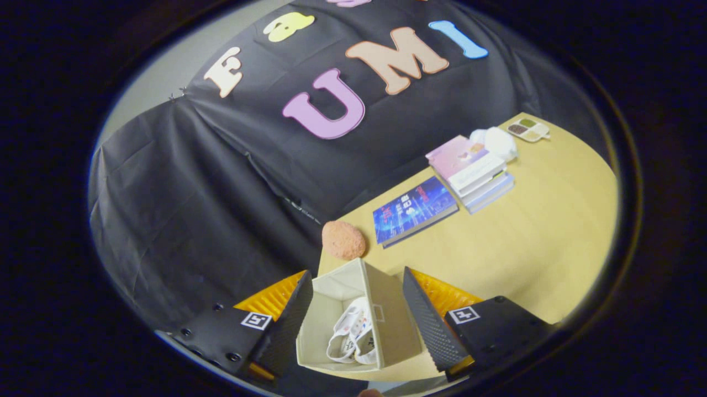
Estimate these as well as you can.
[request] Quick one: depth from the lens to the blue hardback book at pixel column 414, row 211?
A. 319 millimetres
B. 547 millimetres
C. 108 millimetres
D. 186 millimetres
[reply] B
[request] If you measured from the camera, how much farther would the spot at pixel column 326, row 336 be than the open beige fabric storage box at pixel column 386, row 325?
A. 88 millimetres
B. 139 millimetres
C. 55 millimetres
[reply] A
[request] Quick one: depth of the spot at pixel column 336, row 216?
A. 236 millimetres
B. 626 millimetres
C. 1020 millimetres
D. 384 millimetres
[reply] C
